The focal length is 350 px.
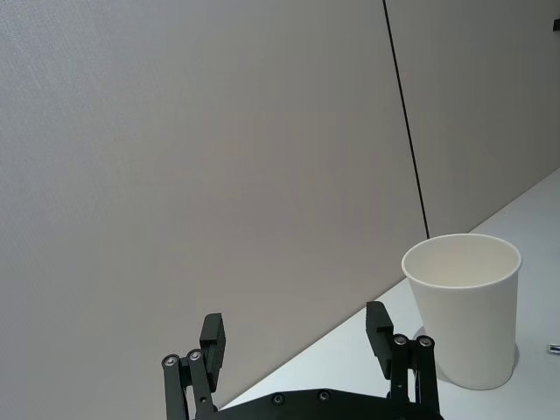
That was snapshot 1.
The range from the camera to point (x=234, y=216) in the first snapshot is 33.8 centimeters.
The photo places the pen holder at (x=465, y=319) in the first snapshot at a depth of 25.4 centimeters.
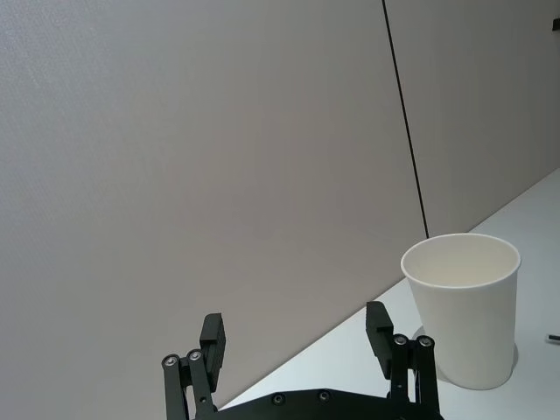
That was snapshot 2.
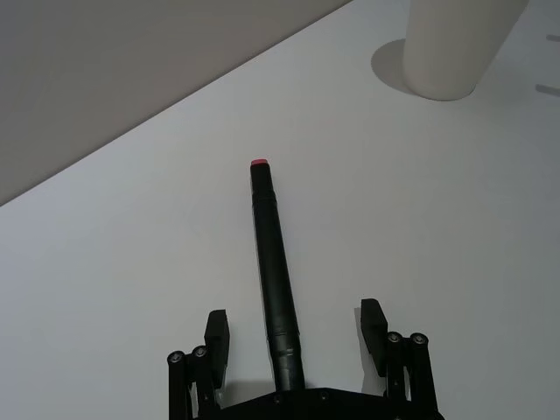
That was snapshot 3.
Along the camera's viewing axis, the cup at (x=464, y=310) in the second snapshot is 24.9 centimeters out.
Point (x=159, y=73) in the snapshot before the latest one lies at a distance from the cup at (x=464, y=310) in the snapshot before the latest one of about 30.4 centimeters.
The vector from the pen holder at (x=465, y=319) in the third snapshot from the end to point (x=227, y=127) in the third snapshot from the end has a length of 25.5 centimeters.
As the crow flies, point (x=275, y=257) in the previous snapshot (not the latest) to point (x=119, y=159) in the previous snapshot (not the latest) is 17.9 centimeters.
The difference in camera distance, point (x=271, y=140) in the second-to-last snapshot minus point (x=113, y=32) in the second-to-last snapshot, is 8.1 centimeters.
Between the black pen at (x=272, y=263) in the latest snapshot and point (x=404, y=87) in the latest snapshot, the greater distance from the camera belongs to point (x=404, y=87) in the latest snapshot.
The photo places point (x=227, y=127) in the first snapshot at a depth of 32.4 centimeters.
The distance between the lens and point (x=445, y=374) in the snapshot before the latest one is 30.2 centimeters.
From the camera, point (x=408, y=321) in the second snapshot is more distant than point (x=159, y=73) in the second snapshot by 11.0 centimeters.
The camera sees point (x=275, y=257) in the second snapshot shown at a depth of 36.7 centimeters.
